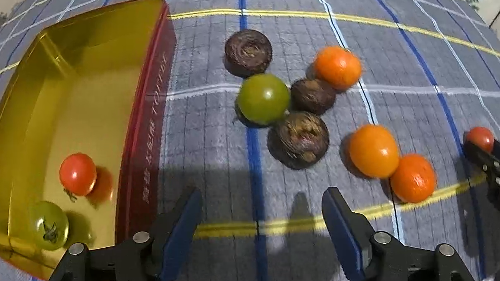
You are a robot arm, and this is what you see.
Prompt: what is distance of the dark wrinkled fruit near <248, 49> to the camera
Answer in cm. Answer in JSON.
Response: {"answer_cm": 18.4}

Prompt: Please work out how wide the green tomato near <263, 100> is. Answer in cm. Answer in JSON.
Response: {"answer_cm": 3.4}

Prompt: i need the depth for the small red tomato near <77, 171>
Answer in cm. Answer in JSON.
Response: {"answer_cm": 12.4}

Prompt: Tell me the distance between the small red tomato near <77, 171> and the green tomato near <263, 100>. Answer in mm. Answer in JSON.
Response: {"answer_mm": 139}

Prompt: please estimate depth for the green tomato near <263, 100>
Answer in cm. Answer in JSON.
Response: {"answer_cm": 15.3}

